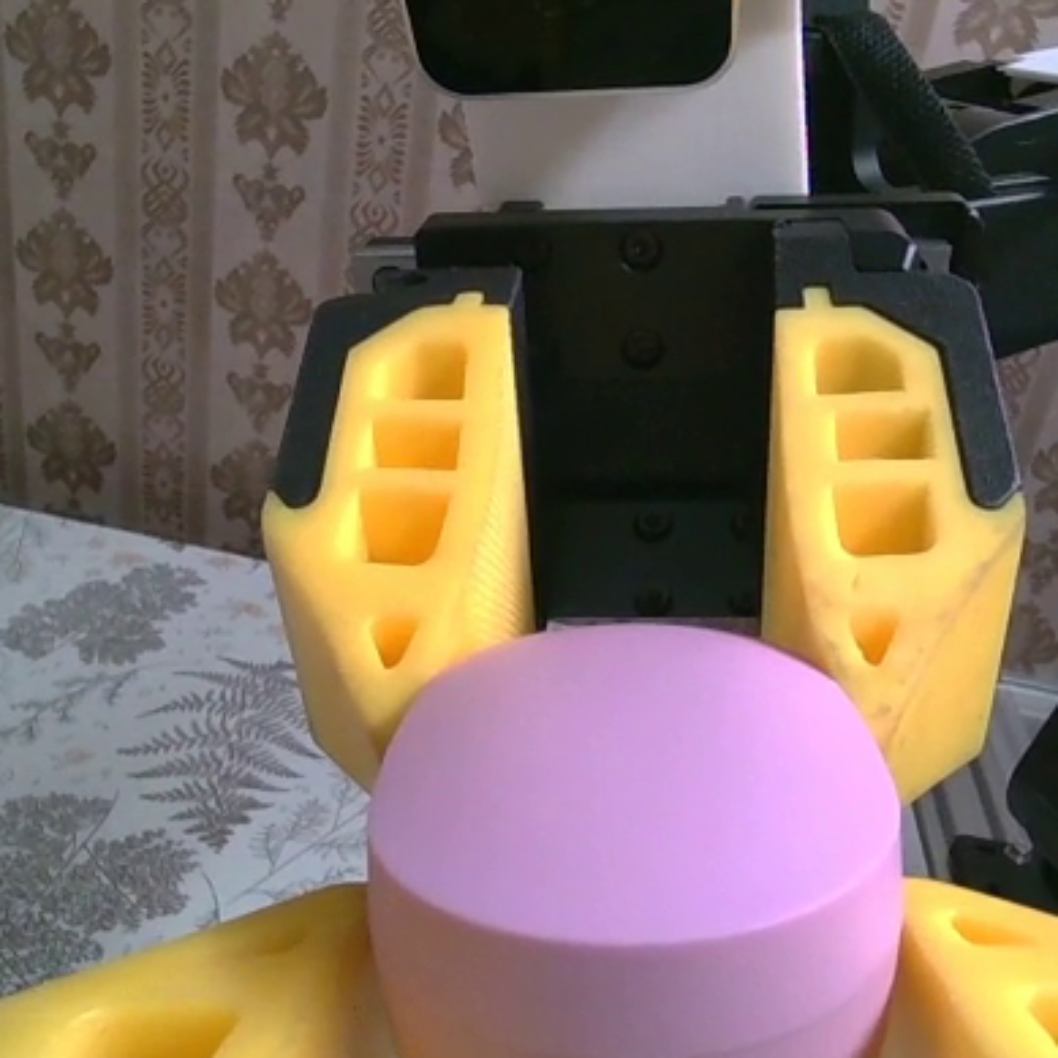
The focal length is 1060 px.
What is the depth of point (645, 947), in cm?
6.1
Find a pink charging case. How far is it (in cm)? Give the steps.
Position in the image: (640, 863)
Edge pixels: (371, 908), (901, 908)
Span in the image = 901 - 371 = 530 px
True span ~ 3.6 cm
Depth = focal length * true span / span in the image = 1060 * 3.6 / 530 = 7.2 cm
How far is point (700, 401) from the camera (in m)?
0.16
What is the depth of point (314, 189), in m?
0.68
